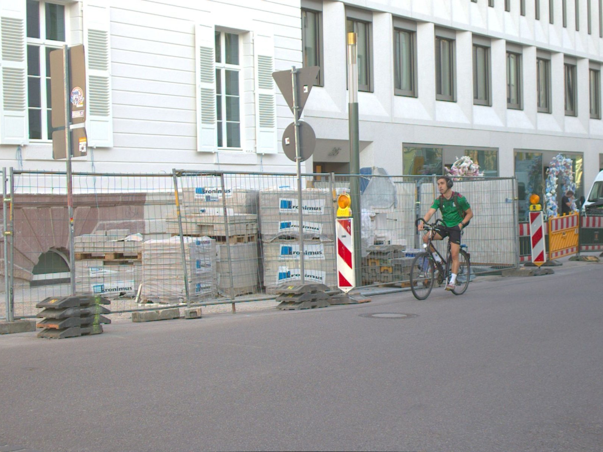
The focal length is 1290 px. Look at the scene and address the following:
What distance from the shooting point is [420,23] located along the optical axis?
120 ft

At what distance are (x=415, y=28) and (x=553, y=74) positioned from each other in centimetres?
1049

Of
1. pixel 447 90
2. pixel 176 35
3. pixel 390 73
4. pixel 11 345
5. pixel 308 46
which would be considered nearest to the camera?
pixel 11 345

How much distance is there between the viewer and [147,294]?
20.7 metres

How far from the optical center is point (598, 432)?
910cm

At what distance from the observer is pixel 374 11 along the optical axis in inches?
1348

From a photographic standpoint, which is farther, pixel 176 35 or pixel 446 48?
pixel 446 48

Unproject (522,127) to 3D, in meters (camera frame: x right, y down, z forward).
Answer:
(7.21, -3.19, 42.11)

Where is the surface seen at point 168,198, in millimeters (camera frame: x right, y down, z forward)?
(-2665, -543, 25915)

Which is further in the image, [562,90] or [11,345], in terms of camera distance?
[562,90]

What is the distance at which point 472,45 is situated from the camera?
1550 inches

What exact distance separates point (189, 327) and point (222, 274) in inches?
195

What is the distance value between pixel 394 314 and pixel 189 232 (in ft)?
18.3

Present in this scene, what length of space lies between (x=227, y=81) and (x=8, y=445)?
1965 cm

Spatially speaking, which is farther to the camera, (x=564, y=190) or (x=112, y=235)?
(x=564, y=190)

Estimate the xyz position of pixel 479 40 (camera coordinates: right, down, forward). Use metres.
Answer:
(5.47, -5.66, 39.59)

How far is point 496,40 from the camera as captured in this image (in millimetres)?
40909

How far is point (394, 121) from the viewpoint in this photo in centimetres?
3496

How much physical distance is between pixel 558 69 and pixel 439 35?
998 cm

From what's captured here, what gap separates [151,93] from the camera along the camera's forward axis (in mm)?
25512

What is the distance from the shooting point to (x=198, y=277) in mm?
17265

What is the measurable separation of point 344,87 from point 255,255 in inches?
495

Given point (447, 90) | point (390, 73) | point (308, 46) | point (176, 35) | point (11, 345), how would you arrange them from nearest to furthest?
1. point (11, 345)
2. point (176, 35)
3. point (308, 46)
4. point (390, 73)
5. point (447, 90)
